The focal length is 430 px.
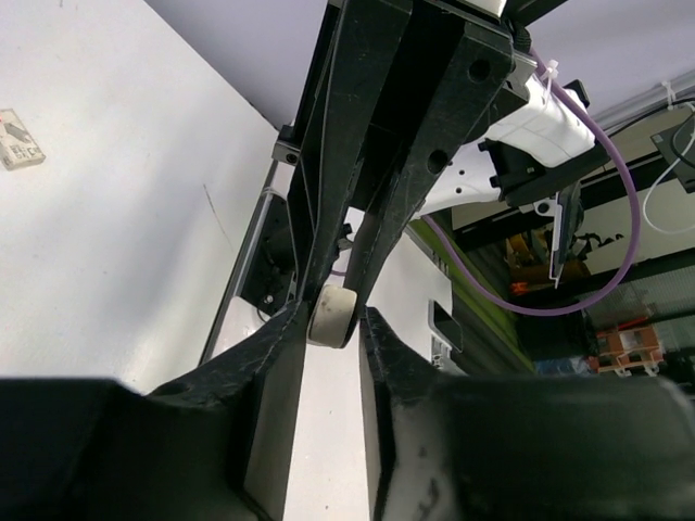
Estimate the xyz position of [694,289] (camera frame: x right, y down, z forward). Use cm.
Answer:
(298.3, 21.4, 362.6)

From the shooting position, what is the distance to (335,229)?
158 mm

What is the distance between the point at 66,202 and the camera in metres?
0.436

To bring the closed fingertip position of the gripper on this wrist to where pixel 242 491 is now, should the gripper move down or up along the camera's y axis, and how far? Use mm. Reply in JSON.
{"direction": "down", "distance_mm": 21}

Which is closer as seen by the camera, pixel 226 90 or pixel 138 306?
pixel 138 306

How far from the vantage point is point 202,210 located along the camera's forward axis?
573 mm

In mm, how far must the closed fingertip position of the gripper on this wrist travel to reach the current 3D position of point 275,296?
468

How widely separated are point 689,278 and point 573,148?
416.2 cm

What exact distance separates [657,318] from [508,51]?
15.474ft

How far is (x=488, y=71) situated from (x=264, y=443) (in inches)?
5.28

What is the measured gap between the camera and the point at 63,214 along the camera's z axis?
43.0 cm

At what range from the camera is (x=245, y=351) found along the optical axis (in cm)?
9.7

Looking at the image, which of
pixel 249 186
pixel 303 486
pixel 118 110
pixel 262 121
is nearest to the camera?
pixel 118 110

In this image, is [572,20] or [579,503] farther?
[572,20]

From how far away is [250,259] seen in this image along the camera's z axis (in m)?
0.596

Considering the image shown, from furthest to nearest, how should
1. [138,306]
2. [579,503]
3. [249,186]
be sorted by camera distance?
[249,186] → [138,306] → [579,503]

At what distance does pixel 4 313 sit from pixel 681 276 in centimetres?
451.6

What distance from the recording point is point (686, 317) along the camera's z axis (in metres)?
3.774

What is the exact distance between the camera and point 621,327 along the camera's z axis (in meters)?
4.030

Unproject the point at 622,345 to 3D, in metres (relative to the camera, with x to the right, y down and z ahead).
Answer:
(2.575, 0.762, 3.951)

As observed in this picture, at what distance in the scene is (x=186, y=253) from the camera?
20.91 inches

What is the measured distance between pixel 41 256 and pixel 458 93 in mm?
420

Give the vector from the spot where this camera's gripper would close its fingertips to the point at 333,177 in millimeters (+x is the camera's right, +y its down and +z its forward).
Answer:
(1, -48, 7)

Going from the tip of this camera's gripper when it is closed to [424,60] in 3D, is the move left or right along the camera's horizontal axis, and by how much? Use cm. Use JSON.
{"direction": "right", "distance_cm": 3.4}

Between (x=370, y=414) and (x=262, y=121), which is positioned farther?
(x=262, y=121)

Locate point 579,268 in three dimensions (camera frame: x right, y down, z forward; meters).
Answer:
(2.166, 0.040, 3.960)

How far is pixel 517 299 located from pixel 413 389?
4432 mm
